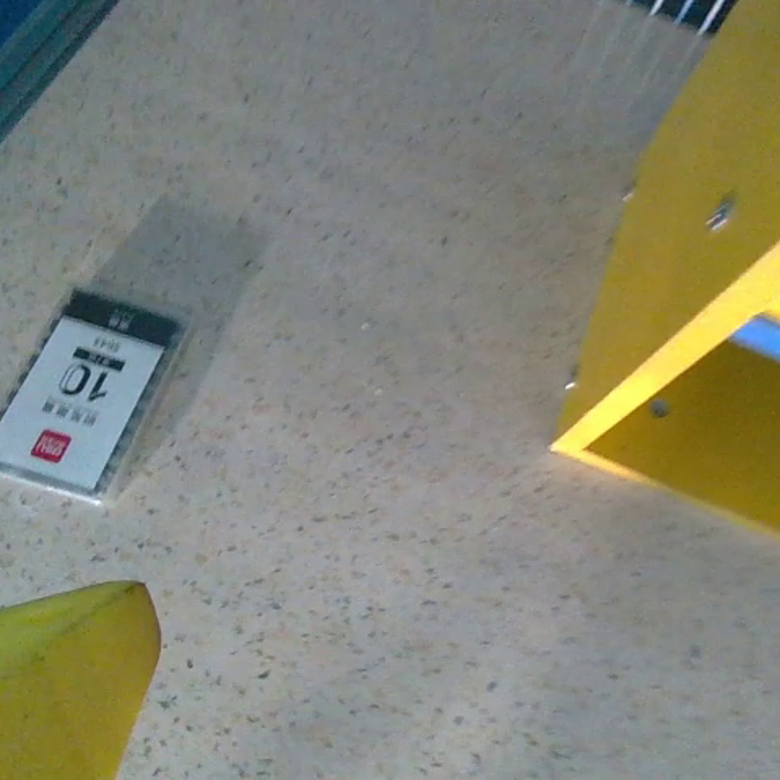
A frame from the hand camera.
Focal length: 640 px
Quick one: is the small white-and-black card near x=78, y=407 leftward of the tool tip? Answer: yes
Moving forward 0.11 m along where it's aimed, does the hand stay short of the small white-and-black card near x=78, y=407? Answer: yes
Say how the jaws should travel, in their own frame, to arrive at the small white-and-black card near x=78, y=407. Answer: 0.163 m to the left / 0.052 m down / 0.159 m forward
